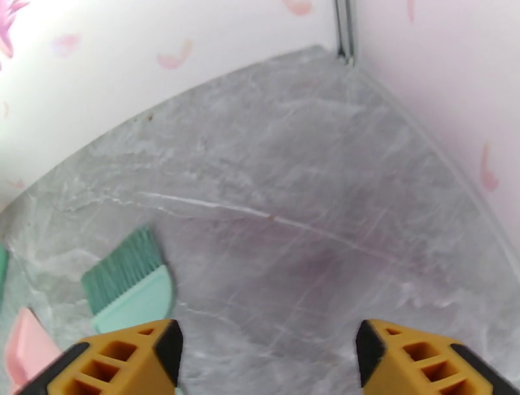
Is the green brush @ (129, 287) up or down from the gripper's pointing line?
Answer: down
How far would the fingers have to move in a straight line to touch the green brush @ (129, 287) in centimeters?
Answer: 23.0
